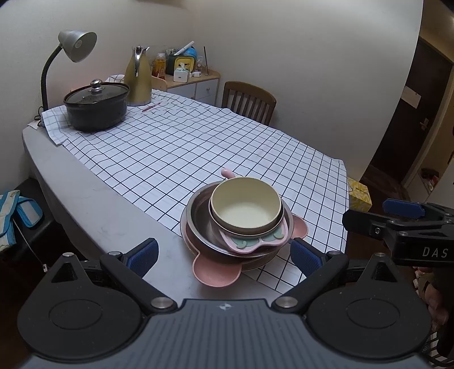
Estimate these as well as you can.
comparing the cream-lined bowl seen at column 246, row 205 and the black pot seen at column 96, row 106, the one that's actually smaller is the cream-lined bowl.
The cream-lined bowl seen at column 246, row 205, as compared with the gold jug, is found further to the right in the image.
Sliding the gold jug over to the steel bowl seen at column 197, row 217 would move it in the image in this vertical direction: down.
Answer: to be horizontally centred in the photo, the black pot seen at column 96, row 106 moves right.
